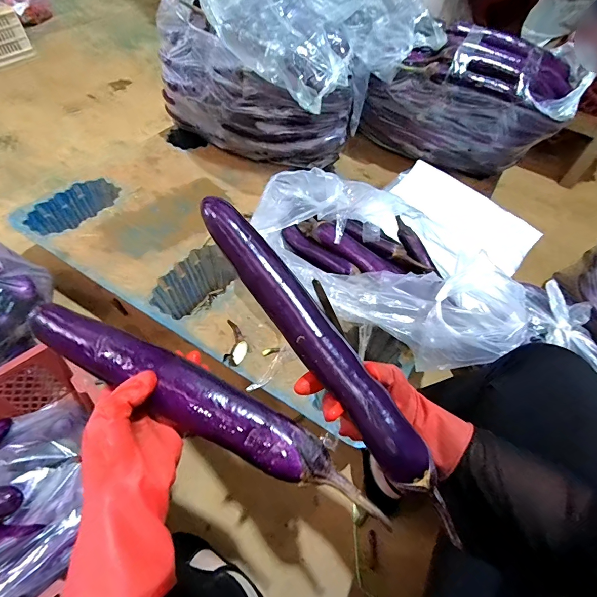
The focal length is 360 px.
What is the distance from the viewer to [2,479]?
493 mm

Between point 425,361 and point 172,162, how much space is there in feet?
2.853

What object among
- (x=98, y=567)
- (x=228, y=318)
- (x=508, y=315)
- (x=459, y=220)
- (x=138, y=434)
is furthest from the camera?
(x=459, y=220)

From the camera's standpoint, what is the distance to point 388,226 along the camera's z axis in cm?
80.3

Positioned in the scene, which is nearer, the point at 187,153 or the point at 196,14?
the point at 196,14

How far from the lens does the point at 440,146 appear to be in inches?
39.54

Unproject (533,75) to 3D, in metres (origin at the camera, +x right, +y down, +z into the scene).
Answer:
(0.570, -0.539, 0.847)

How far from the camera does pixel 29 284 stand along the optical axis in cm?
65.9

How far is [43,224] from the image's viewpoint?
89.8cm

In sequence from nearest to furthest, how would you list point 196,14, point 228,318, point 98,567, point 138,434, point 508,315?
point 98,567
point 138,434
point 508,315
point 228,318
point 196,14

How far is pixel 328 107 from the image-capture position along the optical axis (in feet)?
3.042

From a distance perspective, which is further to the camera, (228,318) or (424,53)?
(424,53)

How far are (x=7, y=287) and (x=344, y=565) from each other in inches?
29.85

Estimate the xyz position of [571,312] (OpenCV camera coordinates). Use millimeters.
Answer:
(585, 30, 759)

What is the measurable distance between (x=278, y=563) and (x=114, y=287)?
61.2cm

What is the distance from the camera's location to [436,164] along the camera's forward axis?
1040 millimetres

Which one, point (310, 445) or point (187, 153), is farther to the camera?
point (187, 153)

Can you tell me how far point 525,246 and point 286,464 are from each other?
924mm

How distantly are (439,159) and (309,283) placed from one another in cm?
67.8

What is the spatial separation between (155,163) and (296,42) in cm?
52.1

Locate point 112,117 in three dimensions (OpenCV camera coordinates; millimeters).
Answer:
(-700, -685, 1368)

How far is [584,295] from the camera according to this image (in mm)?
885

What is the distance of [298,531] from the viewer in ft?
2.186
